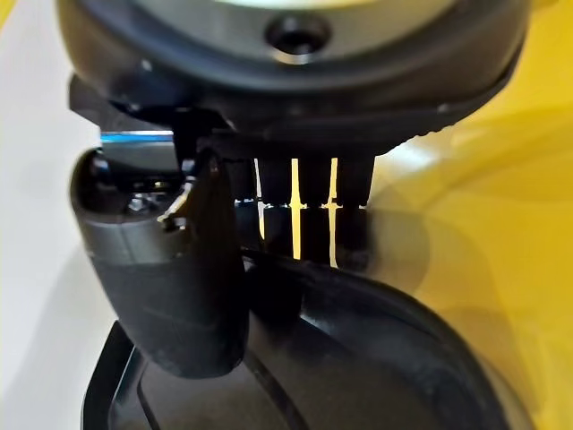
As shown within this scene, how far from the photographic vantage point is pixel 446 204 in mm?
119

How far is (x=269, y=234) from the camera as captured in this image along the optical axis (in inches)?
4.93

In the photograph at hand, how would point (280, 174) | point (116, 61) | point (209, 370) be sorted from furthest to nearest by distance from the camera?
point (280, 174) > point (209, 370) > point (116, 61)

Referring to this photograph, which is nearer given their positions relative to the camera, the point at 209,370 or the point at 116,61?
the point at 116,61

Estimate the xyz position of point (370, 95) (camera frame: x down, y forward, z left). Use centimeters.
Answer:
(-2.4, 5.1, -1.6)

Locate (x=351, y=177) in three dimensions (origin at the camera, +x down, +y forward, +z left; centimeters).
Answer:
(-1.9, 11.3, -2.8)

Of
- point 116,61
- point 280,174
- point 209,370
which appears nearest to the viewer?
point 116,61

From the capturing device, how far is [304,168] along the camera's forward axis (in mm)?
113

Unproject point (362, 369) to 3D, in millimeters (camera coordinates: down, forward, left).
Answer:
(46, 85, -24)

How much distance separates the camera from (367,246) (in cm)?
12.9

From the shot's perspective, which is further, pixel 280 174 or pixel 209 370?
pixel 280 174

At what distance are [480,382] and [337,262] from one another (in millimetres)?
65

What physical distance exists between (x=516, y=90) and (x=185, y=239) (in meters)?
0.14

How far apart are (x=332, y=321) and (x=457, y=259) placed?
0.06 metres

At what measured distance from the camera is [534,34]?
4.21 inches

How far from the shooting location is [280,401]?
3.42 inches

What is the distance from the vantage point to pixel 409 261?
0.12 meters

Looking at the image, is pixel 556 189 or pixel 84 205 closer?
pixel 84 205

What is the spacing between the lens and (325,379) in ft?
0.28

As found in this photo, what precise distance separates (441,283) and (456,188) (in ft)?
0.14

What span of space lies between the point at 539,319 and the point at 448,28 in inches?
4.25

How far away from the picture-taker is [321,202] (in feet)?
0.41

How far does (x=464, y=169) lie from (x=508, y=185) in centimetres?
1.7
